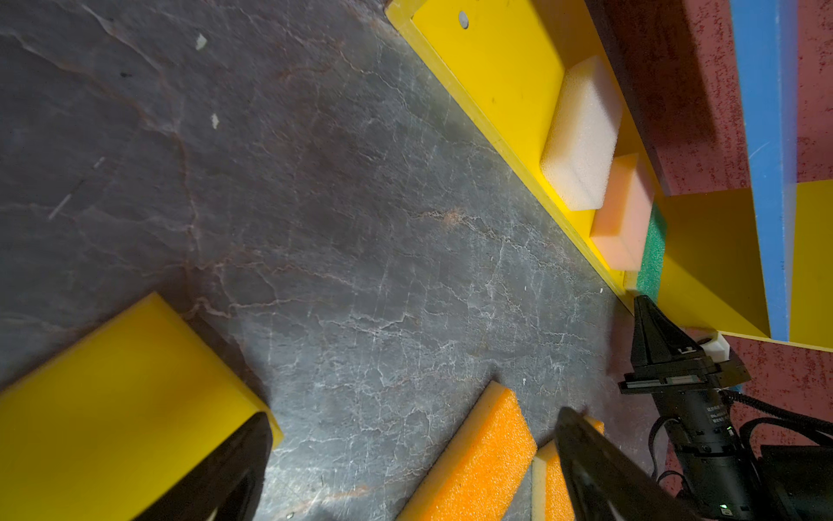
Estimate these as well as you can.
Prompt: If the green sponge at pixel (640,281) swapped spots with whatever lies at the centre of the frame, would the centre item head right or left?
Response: right

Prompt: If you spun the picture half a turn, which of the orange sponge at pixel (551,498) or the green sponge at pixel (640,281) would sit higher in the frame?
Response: the orange sponge

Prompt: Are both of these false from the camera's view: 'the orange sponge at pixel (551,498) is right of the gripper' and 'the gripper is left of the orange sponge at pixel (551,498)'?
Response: no

